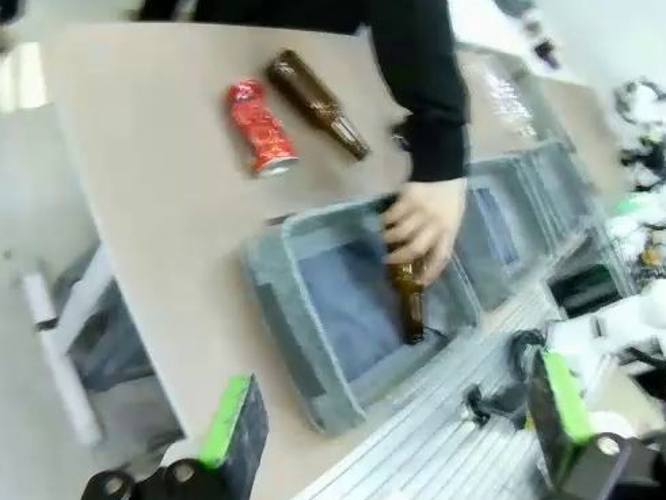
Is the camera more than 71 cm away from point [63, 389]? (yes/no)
yes
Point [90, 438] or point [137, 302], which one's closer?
point [137, 302]
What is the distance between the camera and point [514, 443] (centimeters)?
94.6 cm
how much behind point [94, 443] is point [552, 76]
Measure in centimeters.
109.5 cm
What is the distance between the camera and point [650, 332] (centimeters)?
98.8 cm
